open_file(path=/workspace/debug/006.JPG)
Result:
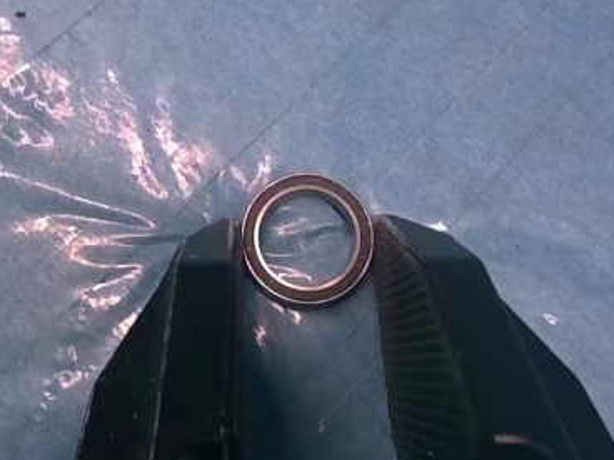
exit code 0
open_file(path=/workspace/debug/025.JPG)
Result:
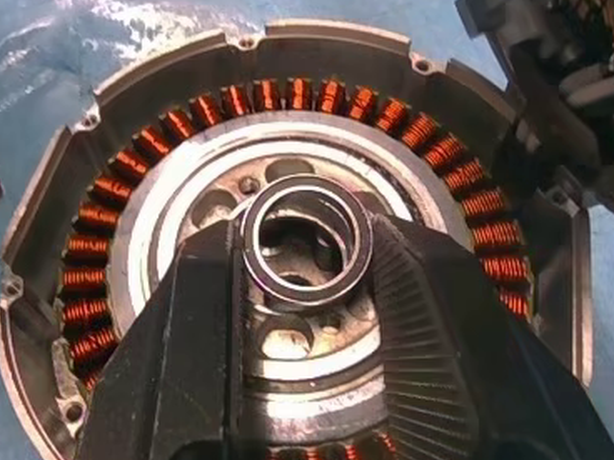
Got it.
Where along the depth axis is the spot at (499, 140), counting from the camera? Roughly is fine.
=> ~0.12 m.
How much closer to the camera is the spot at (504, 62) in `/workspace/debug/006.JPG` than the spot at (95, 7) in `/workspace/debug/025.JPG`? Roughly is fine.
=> 0.05 m.
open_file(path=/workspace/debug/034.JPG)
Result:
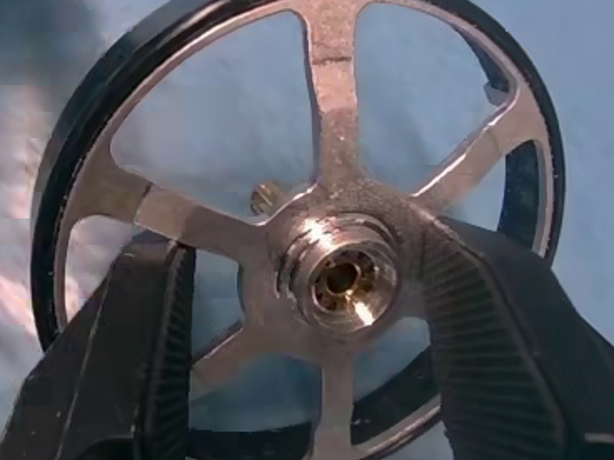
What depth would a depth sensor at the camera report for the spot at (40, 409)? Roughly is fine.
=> ~0.06 m.
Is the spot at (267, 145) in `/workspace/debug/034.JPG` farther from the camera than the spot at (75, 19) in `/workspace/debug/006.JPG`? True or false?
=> True.
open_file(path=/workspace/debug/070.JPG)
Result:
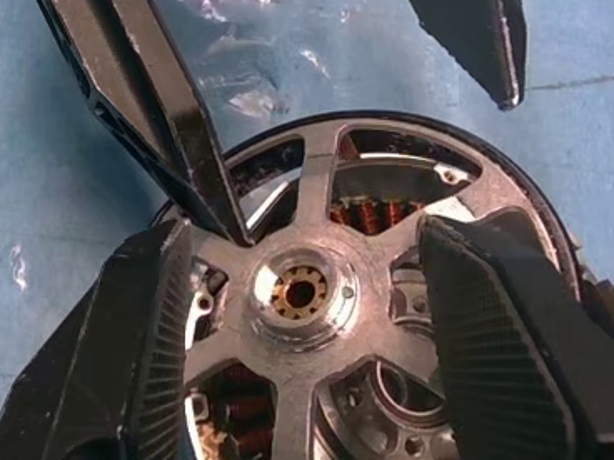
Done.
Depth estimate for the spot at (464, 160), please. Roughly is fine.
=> ~0.14 m.
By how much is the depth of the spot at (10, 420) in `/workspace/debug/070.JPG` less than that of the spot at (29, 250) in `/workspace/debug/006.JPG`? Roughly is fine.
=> 0.04 m.
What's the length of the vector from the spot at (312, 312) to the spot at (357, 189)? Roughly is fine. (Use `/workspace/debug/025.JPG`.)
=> ~0.03 m.
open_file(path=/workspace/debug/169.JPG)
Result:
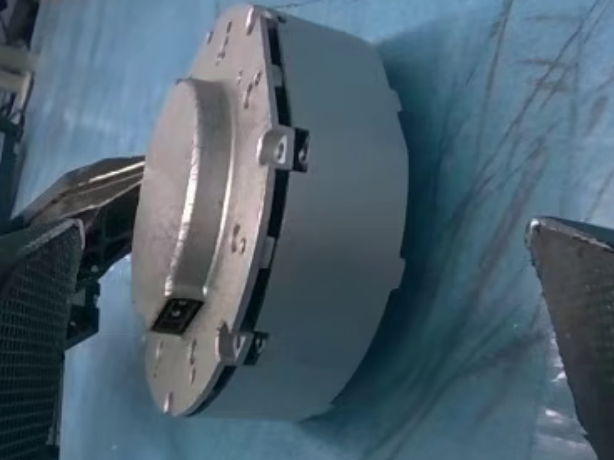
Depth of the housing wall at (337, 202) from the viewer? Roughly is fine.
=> ~0.12 m.
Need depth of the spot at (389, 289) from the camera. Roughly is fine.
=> ~0.13 m.
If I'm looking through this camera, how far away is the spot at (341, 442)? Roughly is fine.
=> ~0.16 m.
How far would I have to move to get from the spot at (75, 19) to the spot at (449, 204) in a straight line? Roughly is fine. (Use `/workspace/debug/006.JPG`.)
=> ~0.07 m.
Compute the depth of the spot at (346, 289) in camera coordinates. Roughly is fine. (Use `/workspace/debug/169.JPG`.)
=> ~0.13 m.
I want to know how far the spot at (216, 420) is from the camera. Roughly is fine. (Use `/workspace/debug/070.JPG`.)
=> ~0.13 m.
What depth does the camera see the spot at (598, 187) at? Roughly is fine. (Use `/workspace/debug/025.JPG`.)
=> ~0.09 m.
